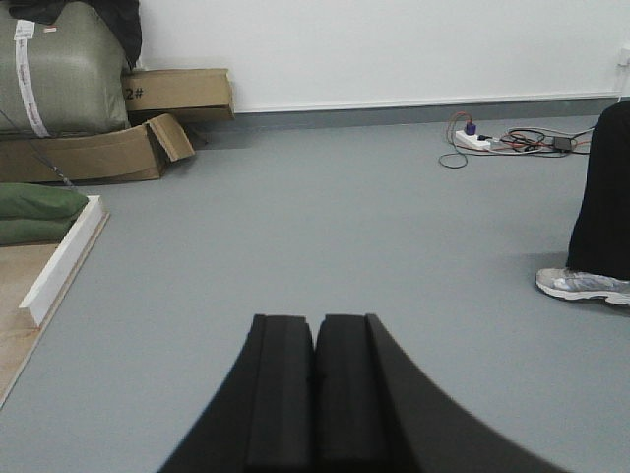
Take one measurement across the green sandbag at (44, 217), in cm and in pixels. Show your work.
Physical size ≈ 19.4 cm
Endpoints: (44, 186), (44, 240)
Size in pixels = 240 − 186 = 54 px
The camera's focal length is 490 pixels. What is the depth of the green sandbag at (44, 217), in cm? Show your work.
Depth = focal length × physical size ÷ size in pixels = 490 × 19.4 ÷ 54 = 176.0 cm
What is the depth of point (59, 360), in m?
1.322
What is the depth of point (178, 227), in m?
1.892
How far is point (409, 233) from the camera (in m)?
1.813
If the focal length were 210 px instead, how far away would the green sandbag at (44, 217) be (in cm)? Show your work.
Depth = focal length × physical size ÷ size in pixels = 210 × 19.4 ÷ 54 = 75.4 cm
